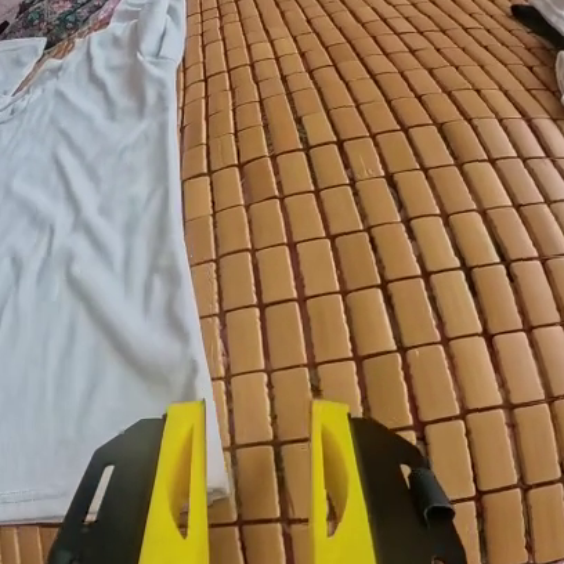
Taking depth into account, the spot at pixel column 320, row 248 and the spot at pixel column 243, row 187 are 7.5 cm apart.
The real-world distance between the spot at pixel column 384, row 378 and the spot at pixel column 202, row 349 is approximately 9.9 cm.
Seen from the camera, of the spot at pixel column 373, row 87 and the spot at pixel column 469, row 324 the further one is the spot at pixel column 373, row 87.
